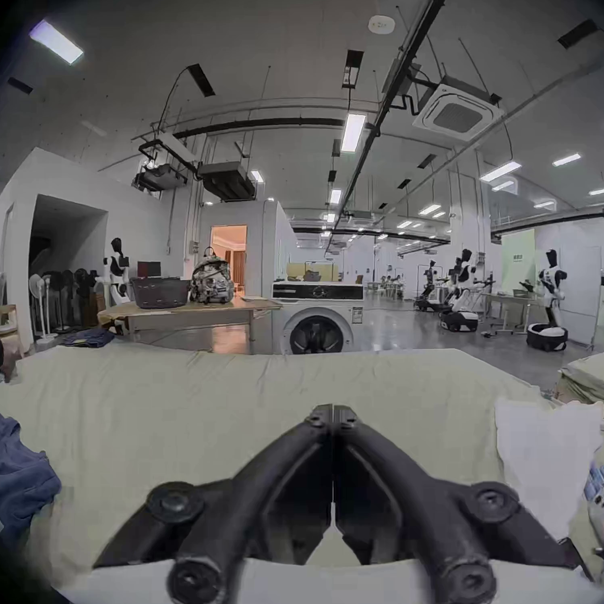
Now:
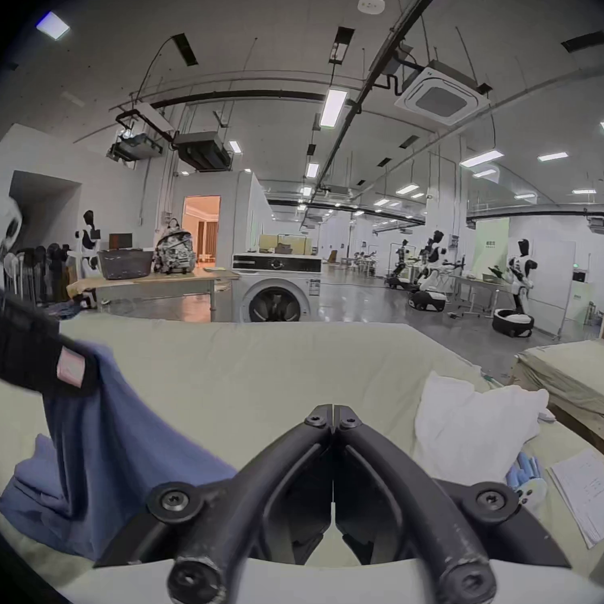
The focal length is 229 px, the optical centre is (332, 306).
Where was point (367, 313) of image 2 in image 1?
[398, 338]
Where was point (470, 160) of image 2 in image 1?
[489, 174]
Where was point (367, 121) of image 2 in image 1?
[386, 143]
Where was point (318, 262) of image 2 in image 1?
[360, 289]
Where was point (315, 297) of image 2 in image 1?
[358, 325]
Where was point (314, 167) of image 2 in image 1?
[337, 193]
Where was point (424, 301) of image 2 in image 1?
[457, 322]
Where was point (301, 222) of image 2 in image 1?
[326, 248]
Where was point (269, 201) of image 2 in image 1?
[294, 228]
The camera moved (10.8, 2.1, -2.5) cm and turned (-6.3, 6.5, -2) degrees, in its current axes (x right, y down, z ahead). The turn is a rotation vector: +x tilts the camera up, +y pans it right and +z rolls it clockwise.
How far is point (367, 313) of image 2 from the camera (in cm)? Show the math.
In image 1: (398, 338)
Lens distortion: small
With the camera's turn undone = (398, 338) rotated by (6.3, -6.5, 2) degrees = (369, 314)
Disparity in x = 369 - 367 = 2 px, too small to triangulate
Depth ~ 369.8 cm
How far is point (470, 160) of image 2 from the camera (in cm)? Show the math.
In image 1: (489, 174)
Lens distortion: too large to triangulate
Depth ~ 385.2 cm
